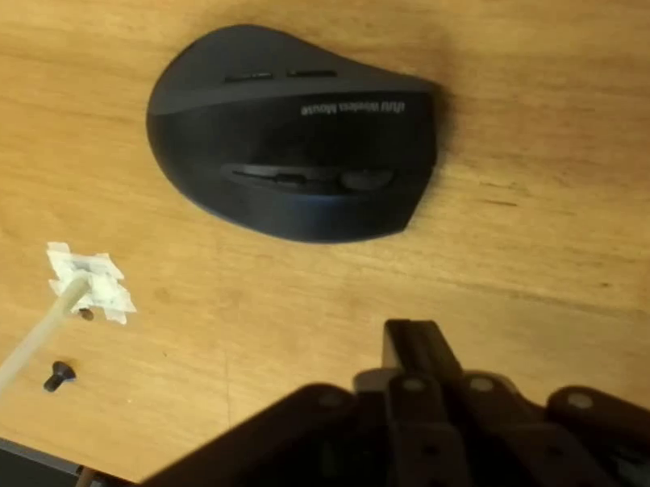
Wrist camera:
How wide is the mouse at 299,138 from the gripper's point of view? 6.1 cm.
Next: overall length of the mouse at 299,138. 9.5 cm.
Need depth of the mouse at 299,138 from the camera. 17.4 cm.
